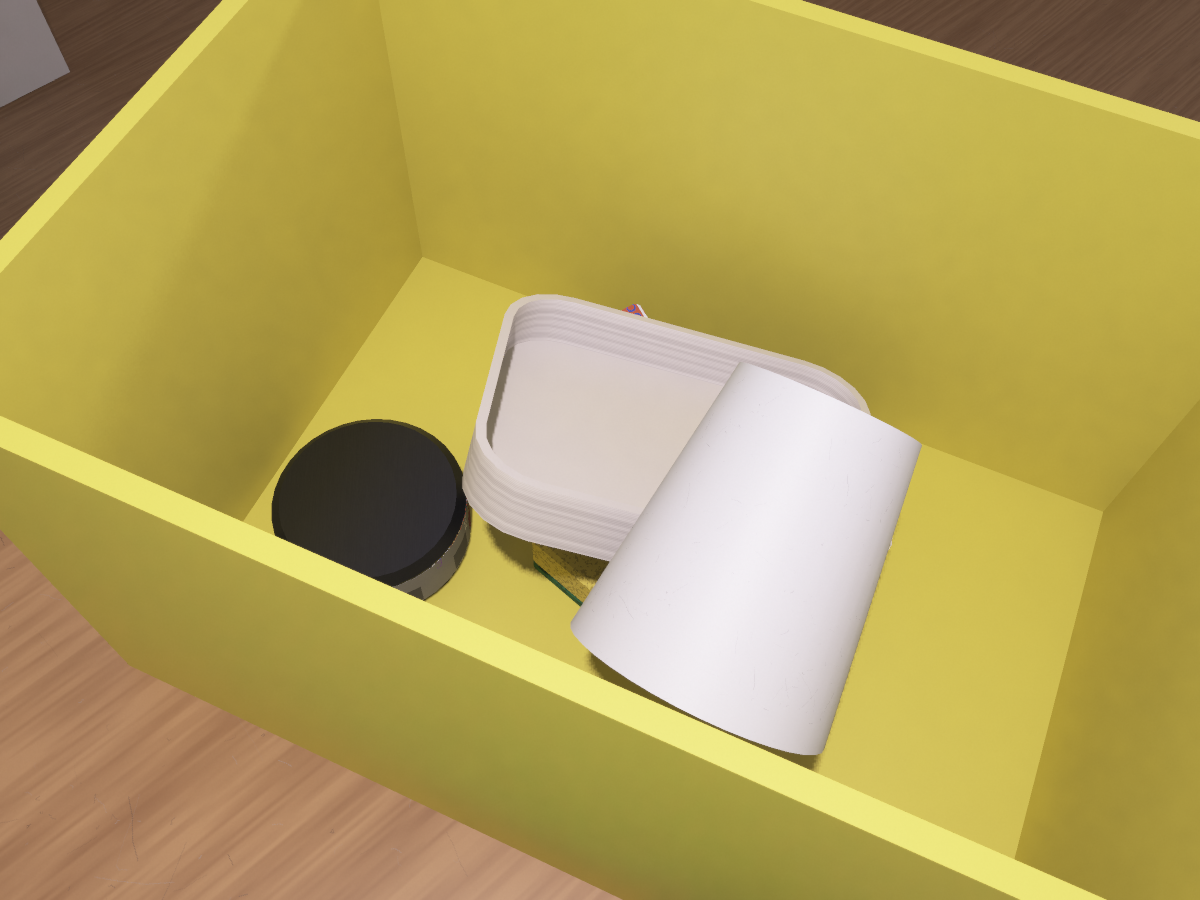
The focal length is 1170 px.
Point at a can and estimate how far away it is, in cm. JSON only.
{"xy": [377, 504], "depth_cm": 50.7}
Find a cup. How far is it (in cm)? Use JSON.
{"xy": [756, 562], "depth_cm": 33.9}
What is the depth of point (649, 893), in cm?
43.0
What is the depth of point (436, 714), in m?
0.345
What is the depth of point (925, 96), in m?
0.406
